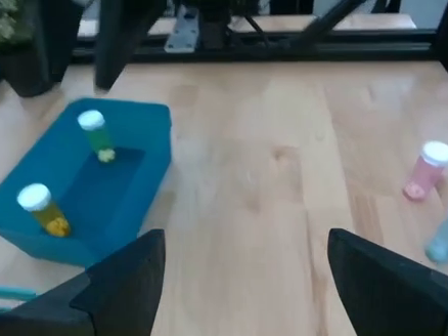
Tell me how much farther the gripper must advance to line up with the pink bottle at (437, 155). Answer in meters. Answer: 0.197 meters.
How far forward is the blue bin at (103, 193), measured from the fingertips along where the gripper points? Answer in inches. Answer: 10.1 inches.
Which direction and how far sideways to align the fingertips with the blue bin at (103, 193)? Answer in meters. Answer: 0.142 meters to the left.
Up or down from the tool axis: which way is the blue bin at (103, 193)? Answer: Down.
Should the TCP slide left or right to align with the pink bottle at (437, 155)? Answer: Right.
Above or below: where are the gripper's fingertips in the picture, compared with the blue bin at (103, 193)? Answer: Below.
